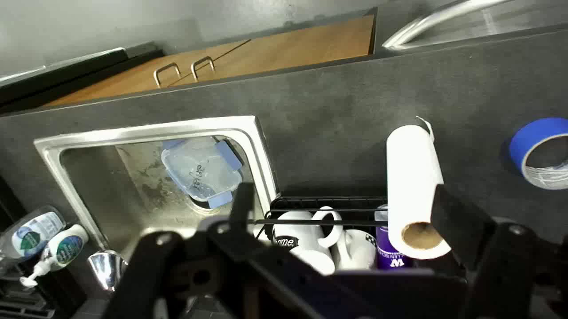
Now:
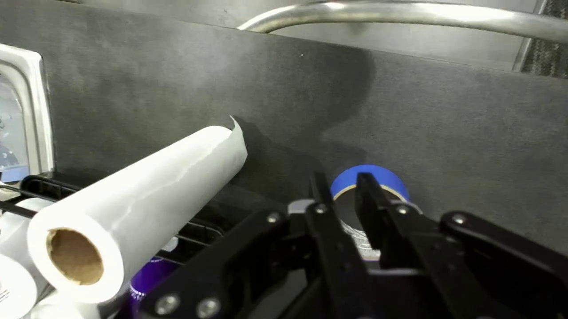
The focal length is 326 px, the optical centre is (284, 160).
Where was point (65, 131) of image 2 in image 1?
[282, 162]
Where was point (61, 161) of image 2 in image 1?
[281, 183]
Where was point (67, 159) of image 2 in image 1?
[286, 180]
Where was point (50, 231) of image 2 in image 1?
[406, 225]
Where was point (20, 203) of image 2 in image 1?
[282, 217]
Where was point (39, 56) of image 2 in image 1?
[254, 117]
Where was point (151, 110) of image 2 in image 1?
[348, 130]
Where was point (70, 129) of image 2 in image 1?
[286, 159]
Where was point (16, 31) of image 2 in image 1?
[235, 105]
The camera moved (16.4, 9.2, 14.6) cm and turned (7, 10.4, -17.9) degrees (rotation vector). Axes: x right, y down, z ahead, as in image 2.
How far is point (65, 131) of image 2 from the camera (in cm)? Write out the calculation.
Same point in image 1: (282, 162)
Lens distortion: small
Corrected for the turn = (282, 162) rotated by (-7, -10.4, 17.9) degrees = (216, 192)
Shift in x = 216 - 65 = 151 px
Pixels from centre = 216 - 284 = -68 px
Depth = (focal length · move right - pixels from centre · move ahead) / shift = (326 · 16.4 - (-68) · 14.6) / 151 = (5346.4 - (-992.8)) / 151 = 6339.2 / 151 = 42.0 cm
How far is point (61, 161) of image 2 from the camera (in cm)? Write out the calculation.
Same point in image 1: (281, 183)
Lens distortion: small
Corrected for the turn = (281, 183) rotated by (-7, -10.4, 17.9) degrees = (208, 212)
Shift in x = 208 - 61 = 147 px
Pixels from centre = 208 - 284 = -76 px
Depth = (focal length · move right - pixels from centre · move ahead) / shift = (326 · 16.4 - (-76) · 14.6) / 147 = (5346.4 - (-1109.6)) / 147 = 6456 / 147 = 43.9 cm
